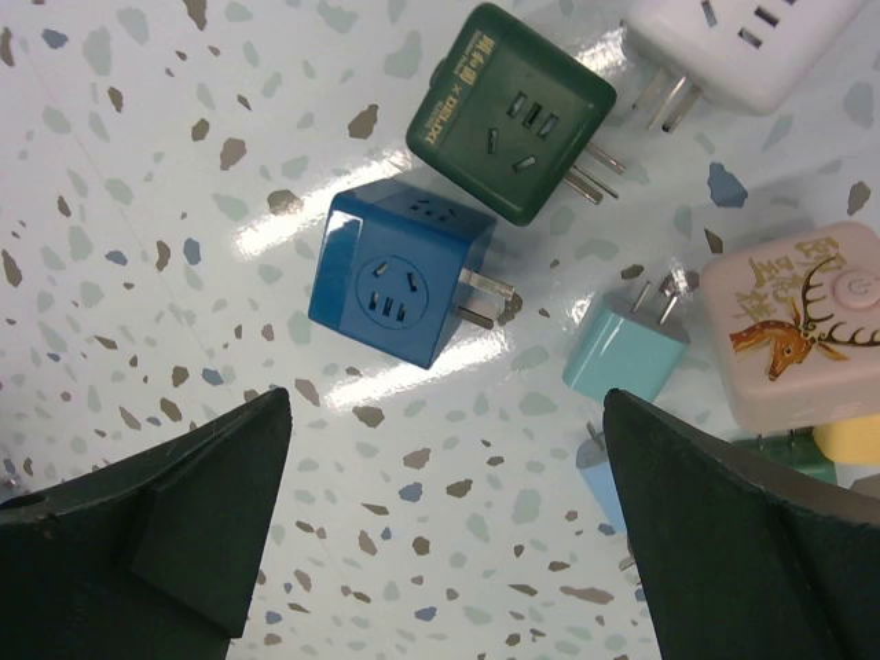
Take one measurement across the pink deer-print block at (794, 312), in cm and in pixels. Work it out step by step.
True size ≈ 7.0 cm
Edges: (783, 238), (811, 425)
Size in the image = √((811 − 783)² + (425 − 238)²) = 189 px
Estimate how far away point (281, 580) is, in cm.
40.1
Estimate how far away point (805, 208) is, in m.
0.221
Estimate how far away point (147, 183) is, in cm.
30.1
